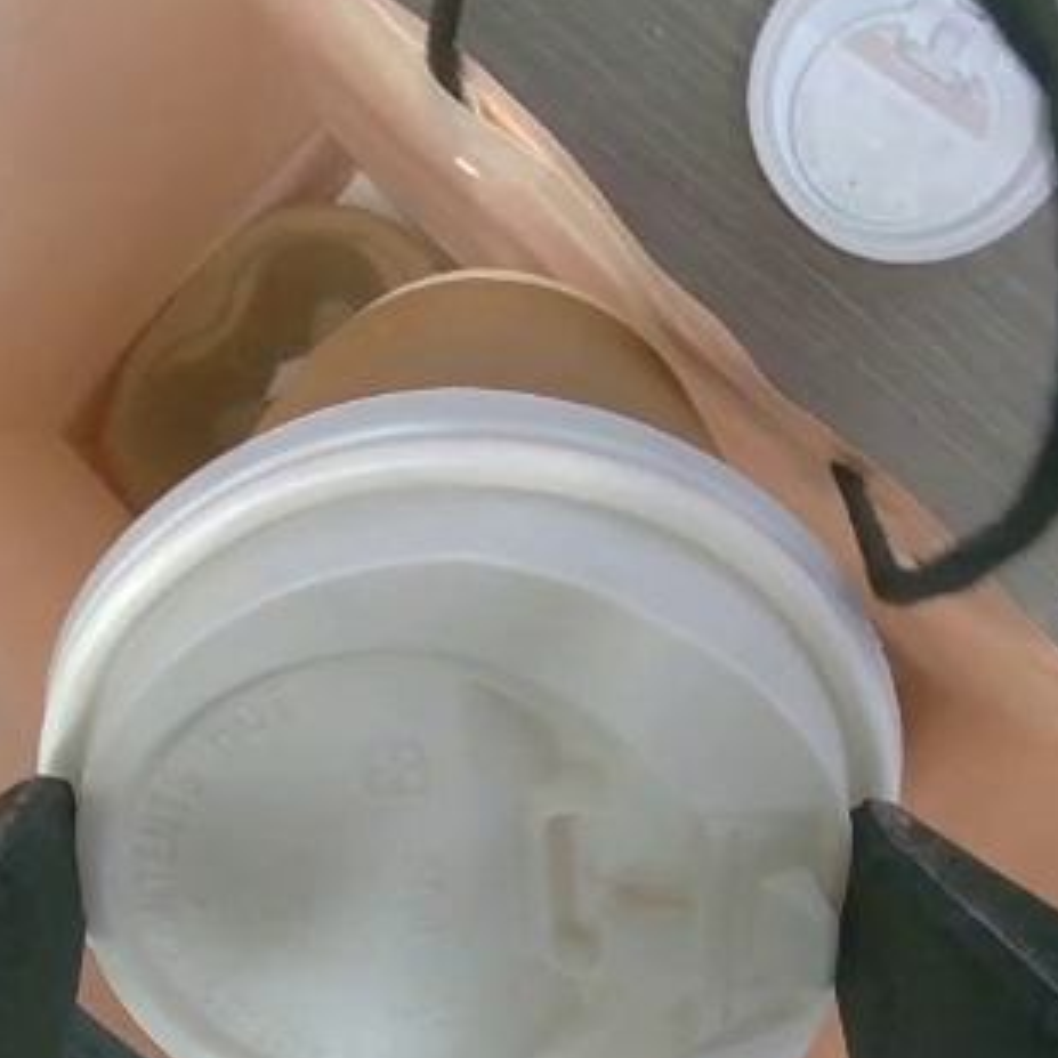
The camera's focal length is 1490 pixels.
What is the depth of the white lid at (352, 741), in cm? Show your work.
Real size ≈ 7.6 cm
Endpoints: (60, 650), (842, 894)
Apparent size = √((842 − 60)² + (894 − 650)²) = 819 px
Distance = focal length × real size ÷ apparent size = 1490 × 7.6 ÷ 819 = 13.8 cm
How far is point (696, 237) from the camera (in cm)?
43.5
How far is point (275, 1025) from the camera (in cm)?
15.2
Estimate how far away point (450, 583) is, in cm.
12.6
